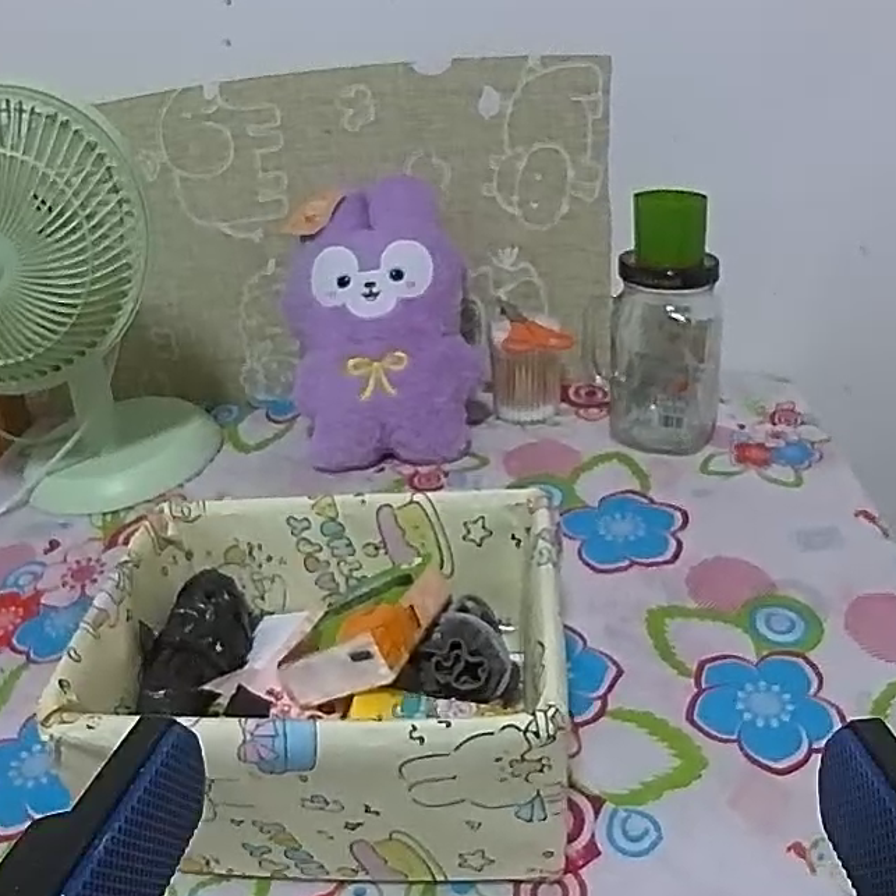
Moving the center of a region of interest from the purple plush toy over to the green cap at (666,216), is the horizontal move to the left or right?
Right.

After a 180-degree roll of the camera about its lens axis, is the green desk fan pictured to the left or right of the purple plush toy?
Right.

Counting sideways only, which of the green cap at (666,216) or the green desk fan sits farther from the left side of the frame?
The green cap.

